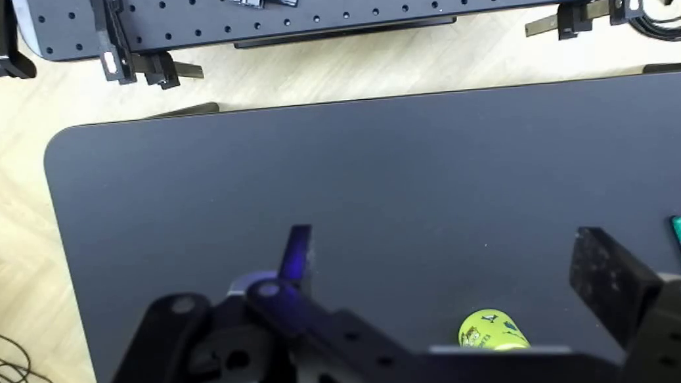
Say which is more distant from the camera: pixel (282, 292) or pixel (220, 269).

pixel (220, 269)

Not the pixel distance, the real one: how far is pixel (282, 292) from pixel (368, 318)? Measure in inches.

23.8

How far do you reckon pixel (532, 309) is from pixel (627, 115)? Measure in inches.

11.7

